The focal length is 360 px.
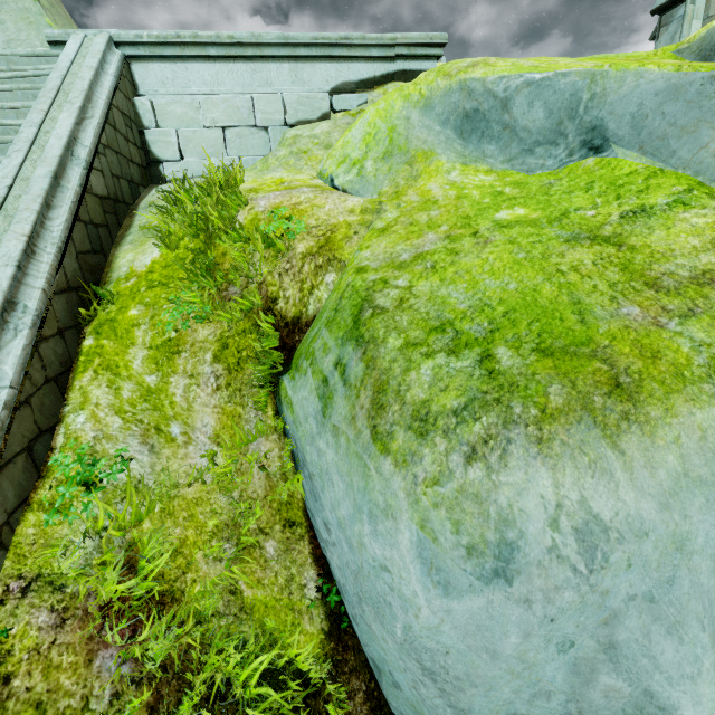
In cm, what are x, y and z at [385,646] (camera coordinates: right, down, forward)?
(18, 178, 221)

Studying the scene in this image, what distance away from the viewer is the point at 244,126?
5727mm

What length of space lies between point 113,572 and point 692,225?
4401mm

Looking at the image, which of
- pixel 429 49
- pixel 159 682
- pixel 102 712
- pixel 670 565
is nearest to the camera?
pixel 670 565

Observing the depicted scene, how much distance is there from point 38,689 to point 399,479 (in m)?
2.17

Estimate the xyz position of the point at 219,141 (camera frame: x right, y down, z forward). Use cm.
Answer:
(-220, -345, 571)

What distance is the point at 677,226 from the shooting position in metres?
2.50

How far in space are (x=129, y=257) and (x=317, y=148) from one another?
3.19m

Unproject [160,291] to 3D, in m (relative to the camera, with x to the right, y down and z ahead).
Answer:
(-1.93, -0.65, 3.51)

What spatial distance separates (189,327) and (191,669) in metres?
2.46

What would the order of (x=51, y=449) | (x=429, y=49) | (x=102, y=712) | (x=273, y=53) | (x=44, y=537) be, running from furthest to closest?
(x=429, y=49), (x=273, y=53), (x=51, y=449), (x=44, y=537), (x=102, y=712)

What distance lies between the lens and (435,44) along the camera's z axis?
616cm

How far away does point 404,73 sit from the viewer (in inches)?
248

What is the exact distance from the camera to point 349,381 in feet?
7.88

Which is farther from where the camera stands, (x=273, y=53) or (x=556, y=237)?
(x=273, y=53)

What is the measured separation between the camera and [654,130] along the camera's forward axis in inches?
118

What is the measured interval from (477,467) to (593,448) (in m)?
0.53

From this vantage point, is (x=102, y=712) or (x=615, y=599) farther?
(x=102, y=712)

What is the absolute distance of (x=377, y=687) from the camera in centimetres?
256

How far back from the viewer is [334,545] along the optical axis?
2.48 metres

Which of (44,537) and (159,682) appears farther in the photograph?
(44,537)

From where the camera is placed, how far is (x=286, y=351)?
3.34m

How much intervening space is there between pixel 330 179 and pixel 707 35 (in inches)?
225
